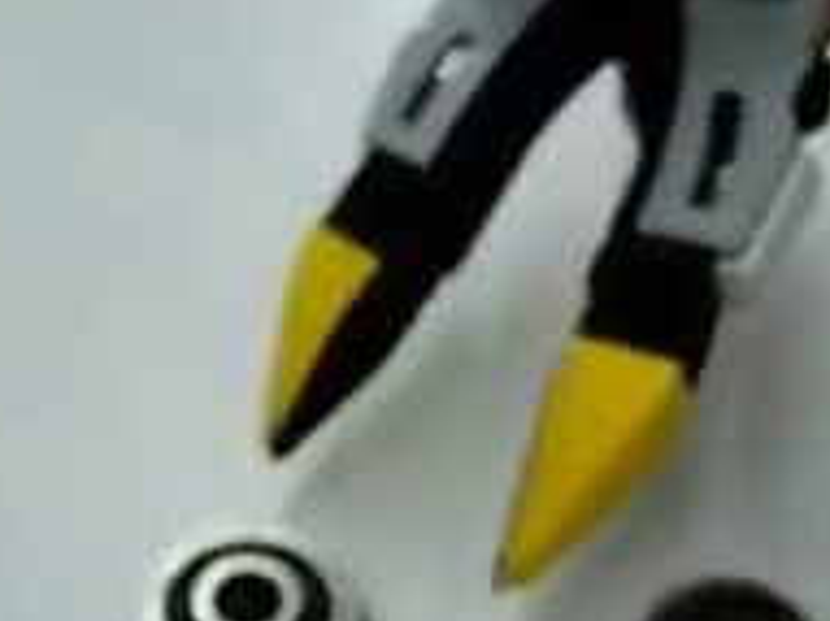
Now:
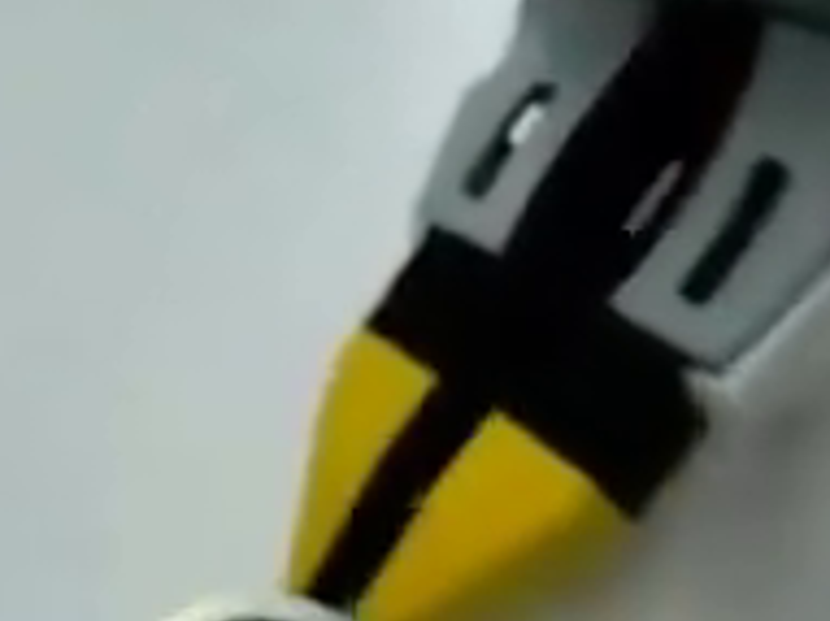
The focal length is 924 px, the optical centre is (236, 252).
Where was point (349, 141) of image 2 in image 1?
[293, 148]
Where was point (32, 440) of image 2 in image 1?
[39, 411]
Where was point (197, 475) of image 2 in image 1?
[180, 429]
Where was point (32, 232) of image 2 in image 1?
[22, 240]
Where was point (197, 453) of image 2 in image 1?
[179, 412]
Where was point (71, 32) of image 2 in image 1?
[39, 63]
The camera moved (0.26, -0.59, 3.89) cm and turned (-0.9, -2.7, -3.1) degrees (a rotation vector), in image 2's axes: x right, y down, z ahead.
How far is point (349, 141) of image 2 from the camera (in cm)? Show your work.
Same point in image 1: (293, 148)
Lens distortion: small
Corrected for the turn = (293, 148) rotated by (0.9, 2.7, 3.1) degrees = (343, 137)
Parallax in x = 343 − 349 = -6 px, too small to triangulate
Depth ≈ 28.0 cm
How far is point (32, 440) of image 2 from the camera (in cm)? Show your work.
Same point in image 1: (39, 411)
Lens distortion: small
Corrected for the turn = (39, 411) rotated by (0.9, 2.7, 3.1) degrees = (77, 385)
Parallax in y = 385 − 440 = -55 px
Pixels from centre = 385 − 252 = 133 px
Depth = (focal length × move down − pixels from centre × move ahead) / parallax = (924 × (-0.59) − 133 × 3.89) / (-55) = (-545.16 − 517.37) / (-55) = -1062.53 / (-55) = 19.3 cm
